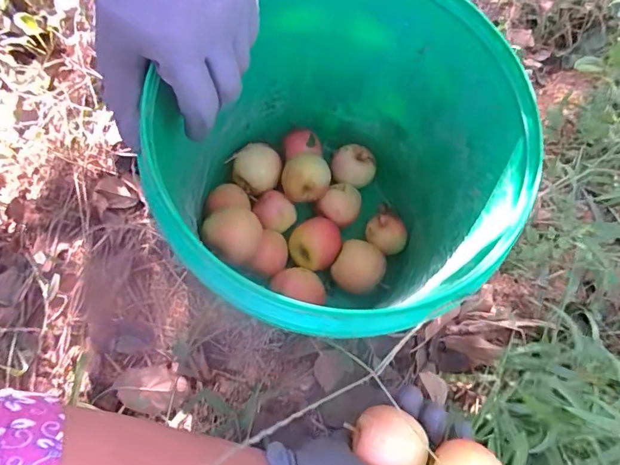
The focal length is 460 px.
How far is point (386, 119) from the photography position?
0.476 m

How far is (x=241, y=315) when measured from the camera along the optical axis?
0.511 m

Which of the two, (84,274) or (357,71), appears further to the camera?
(84,274)

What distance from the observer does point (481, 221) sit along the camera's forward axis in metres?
0.350

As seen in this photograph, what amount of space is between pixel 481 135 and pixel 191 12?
23.5cm

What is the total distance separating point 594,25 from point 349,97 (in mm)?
542

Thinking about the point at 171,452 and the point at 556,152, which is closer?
the point at 171,452

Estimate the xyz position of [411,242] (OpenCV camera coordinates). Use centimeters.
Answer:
(10.8, 1.1, 49.3)

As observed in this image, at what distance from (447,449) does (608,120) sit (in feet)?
1.705

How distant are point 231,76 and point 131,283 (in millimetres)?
302

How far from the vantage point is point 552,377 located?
17.05 inches

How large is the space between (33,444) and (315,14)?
36.3 cm

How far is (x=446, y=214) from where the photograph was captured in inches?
16.89

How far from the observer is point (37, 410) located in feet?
0.972

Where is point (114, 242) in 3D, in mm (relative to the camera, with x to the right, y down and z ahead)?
(-223, 12, 527)

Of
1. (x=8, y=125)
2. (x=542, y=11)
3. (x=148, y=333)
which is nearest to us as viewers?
(x=148, y=333)

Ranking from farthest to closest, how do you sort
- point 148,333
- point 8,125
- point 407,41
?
point 8,125 → point 148,333 → point 407,41

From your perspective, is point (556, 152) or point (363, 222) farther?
point (556, 152)

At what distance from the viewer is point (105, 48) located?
277 millimetres

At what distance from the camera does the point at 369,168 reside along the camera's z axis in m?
0.520

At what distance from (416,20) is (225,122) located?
0.647 ft

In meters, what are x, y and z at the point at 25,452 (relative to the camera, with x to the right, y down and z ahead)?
(-0.167, 0.129, 0.270)

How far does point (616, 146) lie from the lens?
1.996 feet
